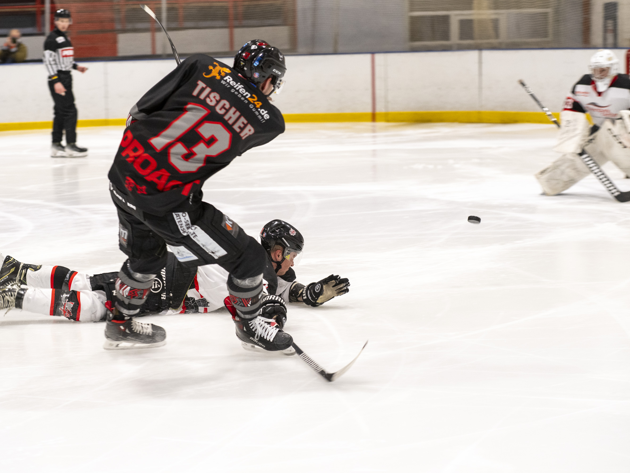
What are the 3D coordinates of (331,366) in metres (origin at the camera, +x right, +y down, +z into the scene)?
(0.05, 0.43, 5.10)

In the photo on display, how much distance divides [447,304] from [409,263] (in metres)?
1.35

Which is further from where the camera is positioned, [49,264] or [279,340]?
[49,264]

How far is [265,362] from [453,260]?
9.44ft

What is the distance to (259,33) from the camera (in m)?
24.8

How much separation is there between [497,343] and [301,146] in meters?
12.8

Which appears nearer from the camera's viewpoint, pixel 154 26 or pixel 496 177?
pixel 496 177

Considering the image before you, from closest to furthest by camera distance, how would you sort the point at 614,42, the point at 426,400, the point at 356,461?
the point at 356,461
the point at 426,400
the point at 614,42

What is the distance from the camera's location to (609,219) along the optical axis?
32.1 feet

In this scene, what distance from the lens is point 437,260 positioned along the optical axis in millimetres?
7936

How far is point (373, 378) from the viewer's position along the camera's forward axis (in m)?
4.87

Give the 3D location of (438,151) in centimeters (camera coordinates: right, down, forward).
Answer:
(135, -93, 1690)

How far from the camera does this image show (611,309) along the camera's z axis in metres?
6.22

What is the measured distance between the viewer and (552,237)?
8.90m

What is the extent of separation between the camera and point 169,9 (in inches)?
983

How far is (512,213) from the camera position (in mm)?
10341

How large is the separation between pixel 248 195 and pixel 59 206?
1.58 metres

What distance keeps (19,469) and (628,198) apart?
7.85 m

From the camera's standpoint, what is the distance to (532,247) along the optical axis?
27.7 ft

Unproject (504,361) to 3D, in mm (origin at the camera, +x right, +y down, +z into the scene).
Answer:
(633, 417, 5124)

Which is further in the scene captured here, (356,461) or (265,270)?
(265,270)

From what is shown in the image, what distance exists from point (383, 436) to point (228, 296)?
1.40m

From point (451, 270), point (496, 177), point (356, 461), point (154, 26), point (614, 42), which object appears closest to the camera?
point (356, 461)
